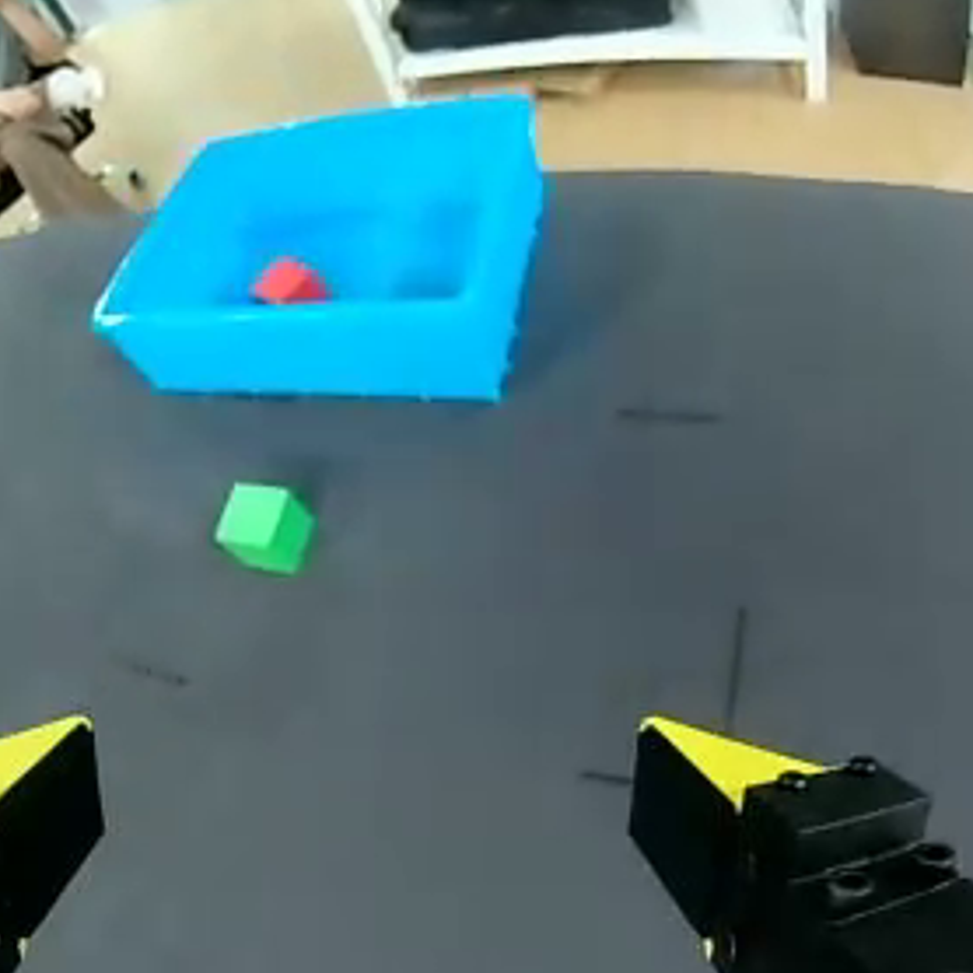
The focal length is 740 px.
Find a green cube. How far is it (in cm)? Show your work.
Position in the image: (264, 519)
Edges: (225, 513), (308, 541)
Apparent size = √((308 − 225)² + (541 − 513)²) = 88 px
Physical size ≈ 4.1 cm
Distance from the camera = focal length × physical size / apparent size = 740 × 4.1 / 88 = 34.5 cm
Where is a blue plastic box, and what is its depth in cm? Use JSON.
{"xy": [411, 204], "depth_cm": 45.0}
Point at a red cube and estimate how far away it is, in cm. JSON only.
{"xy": [285, 281], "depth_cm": 41.0}
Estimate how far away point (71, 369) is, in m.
0.500
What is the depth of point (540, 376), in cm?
35.9
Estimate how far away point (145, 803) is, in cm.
30.8
